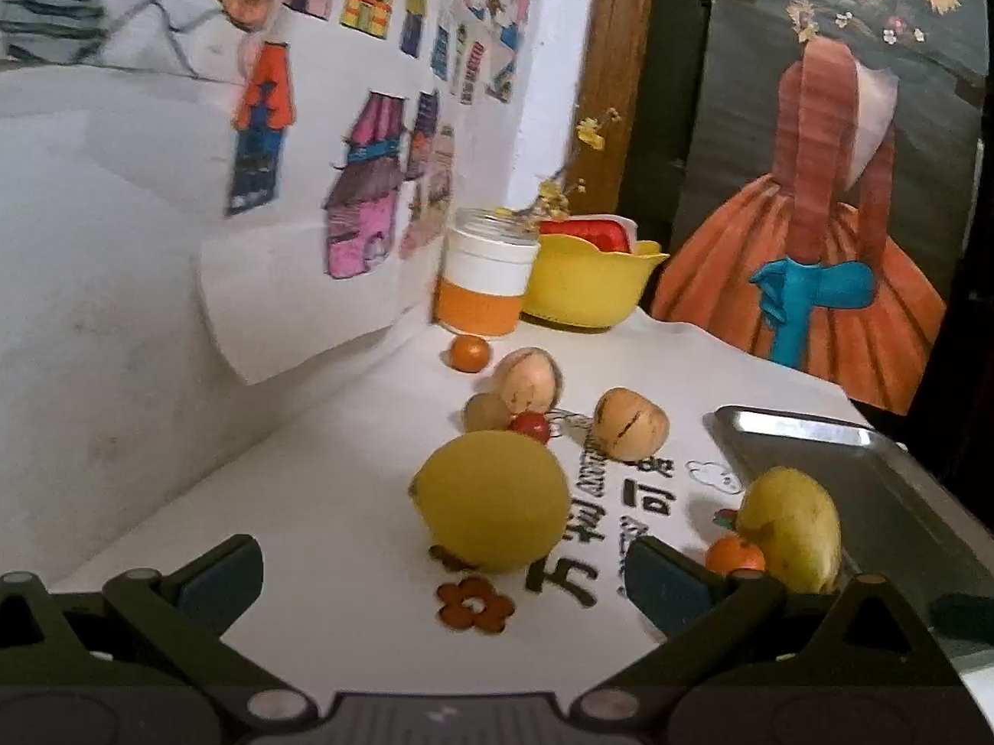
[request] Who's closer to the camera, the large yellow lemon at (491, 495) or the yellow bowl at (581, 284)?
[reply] I'd say the large yellow lemon.
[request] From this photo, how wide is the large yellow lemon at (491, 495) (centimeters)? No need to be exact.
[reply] About 6 cm across.
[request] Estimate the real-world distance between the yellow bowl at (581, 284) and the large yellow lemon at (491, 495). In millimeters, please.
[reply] Close to 384 mm.
